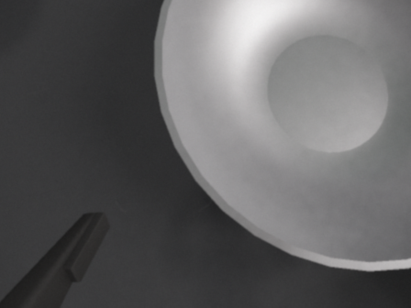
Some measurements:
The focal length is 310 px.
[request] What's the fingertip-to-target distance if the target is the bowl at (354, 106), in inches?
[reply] About 4.4 inches straight-line.
